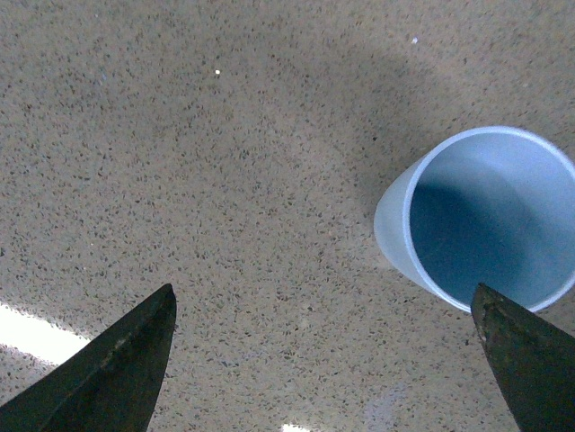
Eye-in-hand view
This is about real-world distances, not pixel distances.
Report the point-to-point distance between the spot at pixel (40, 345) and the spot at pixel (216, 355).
117 mm
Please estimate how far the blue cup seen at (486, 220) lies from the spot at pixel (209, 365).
194 mm
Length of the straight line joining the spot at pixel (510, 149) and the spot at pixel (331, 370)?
167 mm
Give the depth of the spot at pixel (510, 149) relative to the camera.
155 mm
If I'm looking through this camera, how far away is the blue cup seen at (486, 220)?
205 mm
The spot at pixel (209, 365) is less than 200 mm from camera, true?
no
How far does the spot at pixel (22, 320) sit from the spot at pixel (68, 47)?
192 mm
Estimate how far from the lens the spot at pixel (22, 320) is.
238 mm
